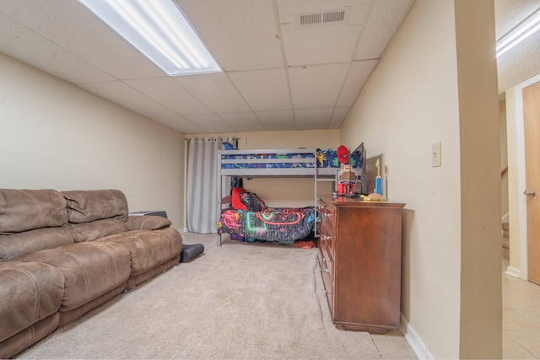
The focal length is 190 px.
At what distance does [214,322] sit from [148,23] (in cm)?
230

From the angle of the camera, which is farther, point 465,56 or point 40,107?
point 40,107

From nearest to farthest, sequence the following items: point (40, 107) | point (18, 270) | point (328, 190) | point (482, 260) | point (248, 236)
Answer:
1. point (482, 260)
2. point (18, 270)
3. point (40, 107)
4. point (248, 236)
5. point (328, 190)

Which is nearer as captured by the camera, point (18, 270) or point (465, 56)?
point (465, 56)

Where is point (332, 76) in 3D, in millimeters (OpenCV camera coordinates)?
(673, -1127, 2100)

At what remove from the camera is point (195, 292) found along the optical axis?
1.78 meters

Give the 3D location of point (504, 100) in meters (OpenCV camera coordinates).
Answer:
(3.15, -1.07, 2.60)

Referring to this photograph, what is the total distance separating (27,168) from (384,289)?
3.38 meters

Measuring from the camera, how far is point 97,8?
1.33 metres

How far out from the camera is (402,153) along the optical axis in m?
1.39

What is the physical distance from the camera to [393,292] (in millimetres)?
1280

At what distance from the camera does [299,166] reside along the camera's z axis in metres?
3.17

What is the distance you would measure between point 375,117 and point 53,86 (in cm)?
346

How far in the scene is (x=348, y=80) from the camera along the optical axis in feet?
7.16

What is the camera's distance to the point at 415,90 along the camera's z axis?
3.98 ft

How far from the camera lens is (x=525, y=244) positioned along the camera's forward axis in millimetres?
2035

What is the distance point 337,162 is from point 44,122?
3.68m

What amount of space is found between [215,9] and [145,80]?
4.60 feet

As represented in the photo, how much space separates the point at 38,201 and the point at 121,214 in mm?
797

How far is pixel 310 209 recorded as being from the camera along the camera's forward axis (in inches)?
127

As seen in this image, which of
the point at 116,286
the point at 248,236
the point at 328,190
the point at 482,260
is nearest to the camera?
the point at 482,260

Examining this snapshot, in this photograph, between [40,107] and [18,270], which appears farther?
[40,107]

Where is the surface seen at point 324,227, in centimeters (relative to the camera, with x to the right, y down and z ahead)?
(56, 48, 198)
